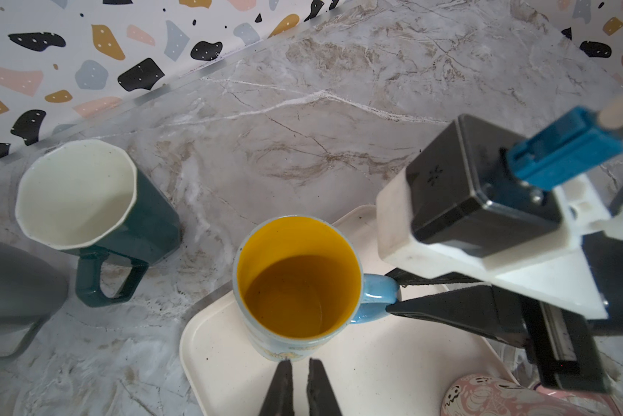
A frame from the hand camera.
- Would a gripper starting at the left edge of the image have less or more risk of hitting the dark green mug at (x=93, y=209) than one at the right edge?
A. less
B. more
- B
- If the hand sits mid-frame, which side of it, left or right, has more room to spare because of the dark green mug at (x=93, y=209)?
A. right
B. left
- A
